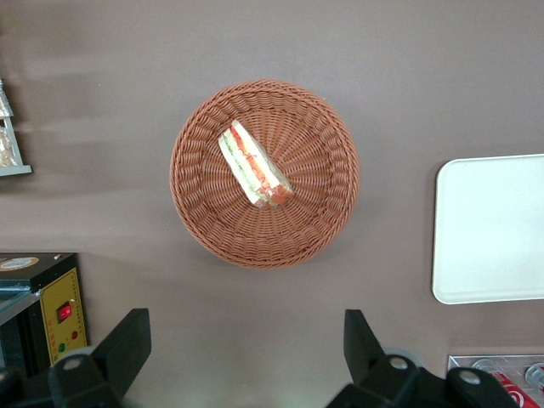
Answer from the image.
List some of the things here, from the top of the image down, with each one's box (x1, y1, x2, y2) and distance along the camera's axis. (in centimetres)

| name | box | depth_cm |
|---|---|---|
| brown wicker basket | [170, 80, 359, 269] | 53.7 |
| wrapped sandwich | [218, 120, 294, 207] | 44.6 |
| clear plastic food package | [0, 127, 17, 167] | 54.6 |
| white tray | [433, 155, 544, 304] | 58.5 |
| black yellow toaster machine | [0, 252, 88, 377] | 50.0 |
| clear plastic bin | [448, 354, 544, 408] | 62.9 |

